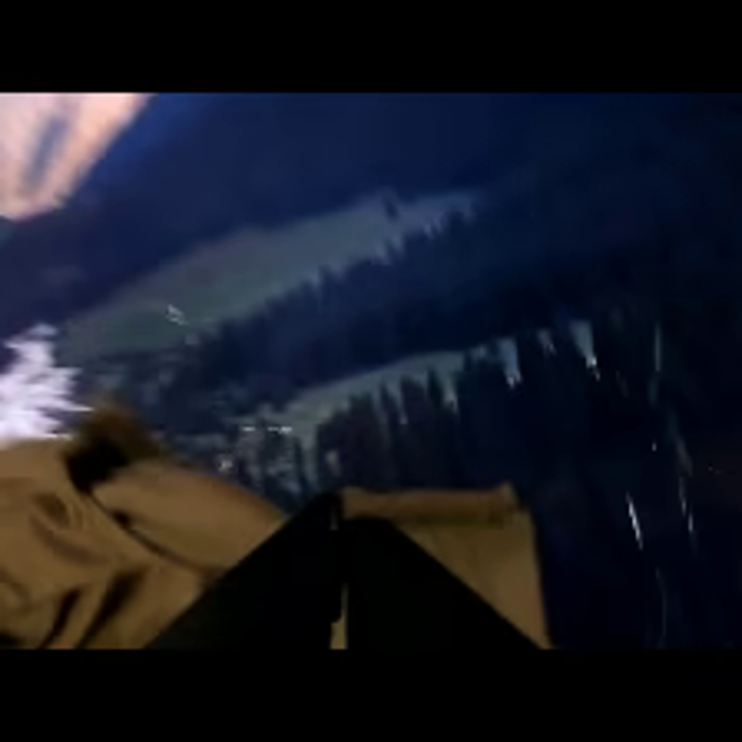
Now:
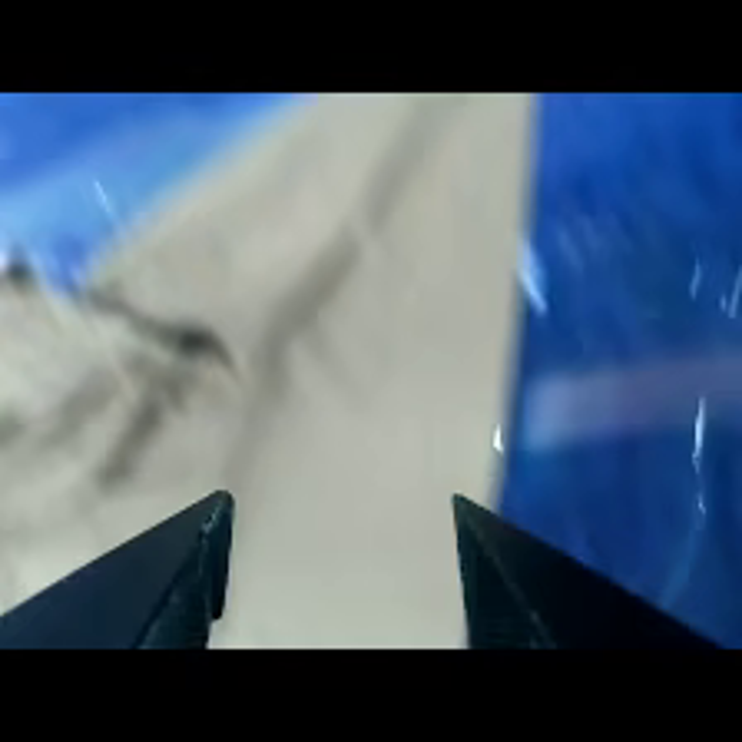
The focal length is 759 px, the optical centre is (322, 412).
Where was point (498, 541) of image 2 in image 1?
on the gripper
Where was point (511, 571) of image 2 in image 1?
on the gripper
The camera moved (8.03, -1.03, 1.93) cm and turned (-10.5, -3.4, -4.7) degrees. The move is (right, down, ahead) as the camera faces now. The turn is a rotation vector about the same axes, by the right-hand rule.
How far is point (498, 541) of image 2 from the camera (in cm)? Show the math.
In image 1: it moves with the camera, so can't triangulate
Estimated depth ~ 13.7 cm
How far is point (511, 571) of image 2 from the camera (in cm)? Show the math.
In image 1: it moves with the camera, so can't triangulate
Estimated depth ~ 12.5 cm
